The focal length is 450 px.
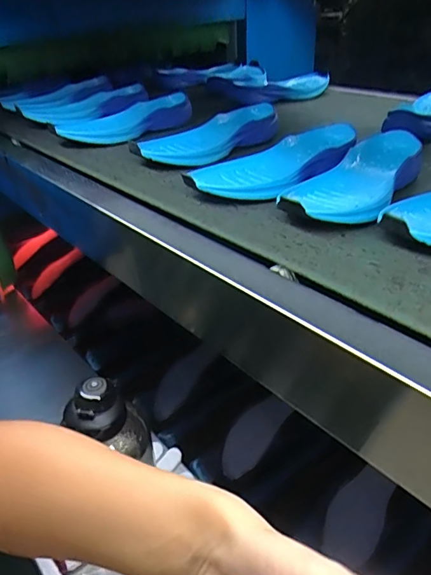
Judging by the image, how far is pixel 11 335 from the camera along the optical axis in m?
0.94

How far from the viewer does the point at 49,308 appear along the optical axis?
3.534 ft

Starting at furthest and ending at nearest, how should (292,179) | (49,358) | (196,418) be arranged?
(49,358) → (196,418) → (292,179)

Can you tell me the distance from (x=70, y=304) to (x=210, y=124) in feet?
1.87

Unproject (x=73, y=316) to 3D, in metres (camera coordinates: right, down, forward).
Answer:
(-0.326, 0.066, 1.037)

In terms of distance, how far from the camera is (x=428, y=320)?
0.35m

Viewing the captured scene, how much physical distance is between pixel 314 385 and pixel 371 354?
429 mm

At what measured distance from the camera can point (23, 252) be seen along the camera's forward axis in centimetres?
116.4

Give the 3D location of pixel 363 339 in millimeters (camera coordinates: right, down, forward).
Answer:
(106, 37, 324)

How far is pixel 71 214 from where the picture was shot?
0.71m

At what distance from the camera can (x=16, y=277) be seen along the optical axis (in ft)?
3.83

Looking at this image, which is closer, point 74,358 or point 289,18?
point 74,358

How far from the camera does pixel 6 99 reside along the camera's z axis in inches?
34.80

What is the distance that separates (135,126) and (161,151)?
146mm

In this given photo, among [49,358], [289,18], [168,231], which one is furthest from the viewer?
[289,18]

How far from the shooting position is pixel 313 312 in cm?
35.6

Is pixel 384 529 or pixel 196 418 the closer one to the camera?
pixel 384 529

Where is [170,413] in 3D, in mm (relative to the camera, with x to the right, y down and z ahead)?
(-83, 230, 826)

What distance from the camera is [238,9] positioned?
1.21 metres

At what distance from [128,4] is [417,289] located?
0.90 metres

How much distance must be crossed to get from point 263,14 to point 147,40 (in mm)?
338

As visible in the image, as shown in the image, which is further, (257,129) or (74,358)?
(74,358)

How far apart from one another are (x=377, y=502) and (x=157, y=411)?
1.298 ft
